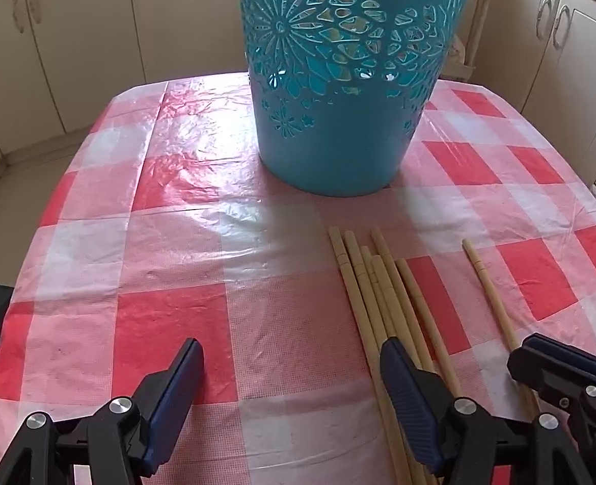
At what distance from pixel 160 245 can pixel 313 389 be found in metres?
0.107

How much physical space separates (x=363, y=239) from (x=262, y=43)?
11.6 cm

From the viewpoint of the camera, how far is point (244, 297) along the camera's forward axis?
0.142m

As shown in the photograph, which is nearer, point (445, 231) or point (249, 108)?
point (445, 231)

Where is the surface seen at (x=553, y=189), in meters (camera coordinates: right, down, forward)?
(0.245, -0.055, 0.224)

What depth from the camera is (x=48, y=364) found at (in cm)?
10.6

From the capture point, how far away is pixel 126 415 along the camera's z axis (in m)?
0.064

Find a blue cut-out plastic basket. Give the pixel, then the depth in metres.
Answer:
(345, 58), 0.117 metres

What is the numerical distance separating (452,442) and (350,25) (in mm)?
146

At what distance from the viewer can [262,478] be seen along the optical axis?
3.59 inches

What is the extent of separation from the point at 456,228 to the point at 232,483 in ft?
0.602

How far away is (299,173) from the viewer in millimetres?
183

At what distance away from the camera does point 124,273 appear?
0.143 m

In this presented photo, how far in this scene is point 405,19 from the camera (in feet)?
0.327

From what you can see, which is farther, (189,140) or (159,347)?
(189,140)

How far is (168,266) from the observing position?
0.488ft

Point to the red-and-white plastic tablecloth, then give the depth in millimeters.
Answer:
(200, 216), 172 millimeters

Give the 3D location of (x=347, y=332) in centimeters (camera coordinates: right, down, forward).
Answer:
(2.2, 4.0, 13.4)

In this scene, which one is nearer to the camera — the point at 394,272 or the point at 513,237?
the point at 394,272
